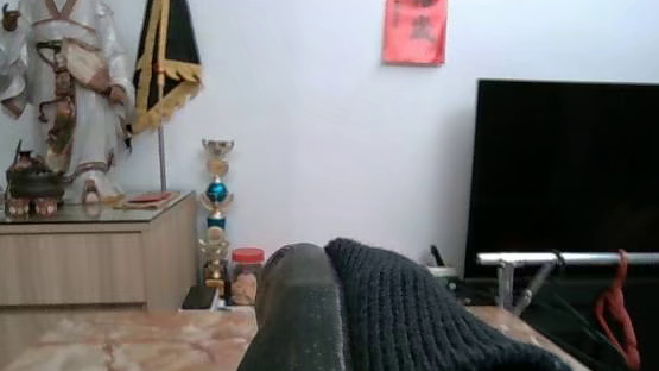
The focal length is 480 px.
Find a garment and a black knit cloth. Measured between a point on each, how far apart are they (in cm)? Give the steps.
Garment: at (55, 14), depth ≈ 121.5 cm
Black knit cloth: at (416, 341), depth ≈ 6.5 cm
Difference in the image plane ≈ 86.9 cm
Depth difference = 121.5 - 6.5 = 115.0 cm
Distance = sqrt(difference in the image plane^2 + depth difference^2) = sqrt(86.9^2 + 115.0^2) = 144.1 cm
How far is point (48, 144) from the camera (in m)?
1.235
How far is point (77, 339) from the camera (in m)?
0.767
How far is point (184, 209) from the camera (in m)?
1.286
